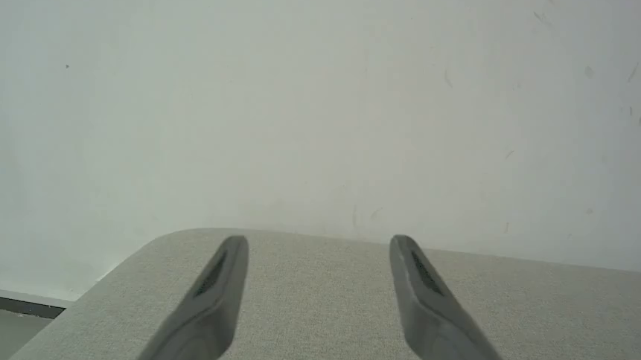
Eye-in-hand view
(1) Which is farther from the spot the photo was taken from, point [439, 346] or the bench near [319, 352]?
Solution: The more distant is the bench near [319, 352].
(2) Checking: how far is point [414, 170] from my camera right now? (in inches)
Solution: 24.9 in from the camera.
(3) Depth reading at point [202, 85]? (in inches)
Solution: That's 25.8 in.
(4) What's the camera depth reading for point [128, 309]? (in inches)
Solution: 14.2 in or so.
(5) So how far away from us is point [375, 235] in this picture? (in inches)
Solution: Looks like 26.7 in.
(6) What's the depth of point [406, 153] in this frame? (in inches)
Solution: Roughly 24.7 in.
(7) Estimate the distance between the camera and point [185, 112]. (in inches)
Solution: Around 26.5 in.
